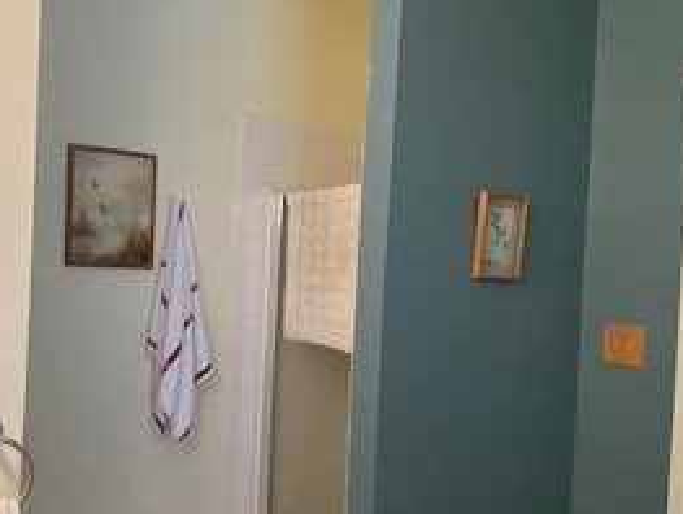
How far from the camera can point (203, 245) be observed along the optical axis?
247cm

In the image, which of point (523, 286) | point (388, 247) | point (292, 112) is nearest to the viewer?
point (388, 247)

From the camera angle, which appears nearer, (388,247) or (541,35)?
(388,247)

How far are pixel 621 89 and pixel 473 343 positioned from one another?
1.03m

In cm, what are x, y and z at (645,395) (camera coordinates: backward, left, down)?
(-224, -95, 46)

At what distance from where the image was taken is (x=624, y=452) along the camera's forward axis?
89.4 inches

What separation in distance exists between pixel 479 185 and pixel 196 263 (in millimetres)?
1067

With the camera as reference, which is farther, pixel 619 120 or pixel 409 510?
pixel 619 120

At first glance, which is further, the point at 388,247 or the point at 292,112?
the point at 292,112

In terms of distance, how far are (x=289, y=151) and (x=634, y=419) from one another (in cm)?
157

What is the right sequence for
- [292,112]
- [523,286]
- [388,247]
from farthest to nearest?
[292,112] → [523,286] → [388,247]

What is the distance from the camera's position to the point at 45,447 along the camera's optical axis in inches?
82.6

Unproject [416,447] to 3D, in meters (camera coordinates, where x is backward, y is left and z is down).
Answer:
(-1.95, -0.20, 0.58)

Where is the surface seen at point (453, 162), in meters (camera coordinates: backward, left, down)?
(-2.03, -0.31, -0.28)

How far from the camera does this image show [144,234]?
7.57 ft

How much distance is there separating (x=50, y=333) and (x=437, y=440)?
1.35 metres

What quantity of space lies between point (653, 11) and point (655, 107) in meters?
0.32

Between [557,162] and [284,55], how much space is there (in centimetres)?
114

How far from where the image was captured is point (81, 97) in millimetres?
2171

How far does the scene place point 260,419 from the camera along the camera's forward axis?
256 cm

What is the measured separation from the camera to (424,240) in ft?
6.43

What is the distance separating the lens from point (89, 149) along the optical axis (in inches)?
86.0

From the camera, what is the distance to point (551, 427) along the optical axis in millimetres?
2324
